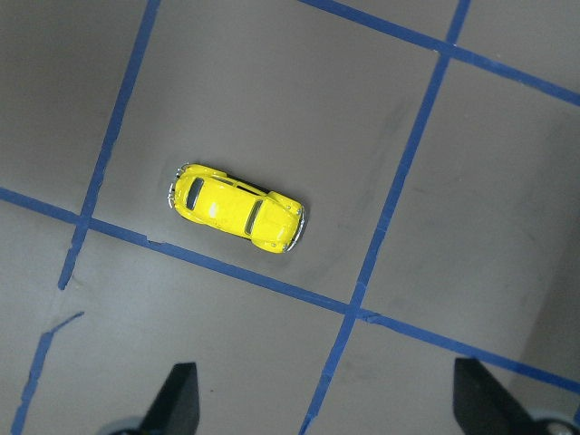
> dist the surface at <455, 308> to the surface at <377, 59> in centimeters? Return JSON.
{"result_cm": 23.0}
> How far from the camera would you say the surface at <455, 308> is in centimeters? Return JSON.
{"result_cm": 37.8}
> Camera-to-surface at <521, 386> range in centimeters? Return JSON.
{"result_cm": 38.6}
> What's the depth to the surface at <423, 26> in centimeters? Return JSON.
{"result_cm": 35.5}
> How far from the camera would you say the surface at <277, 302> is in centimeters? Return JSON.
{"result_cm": 37.4}
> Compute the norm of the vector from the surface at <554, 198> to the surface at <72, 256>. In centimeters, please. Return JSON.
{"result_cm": 42.7}
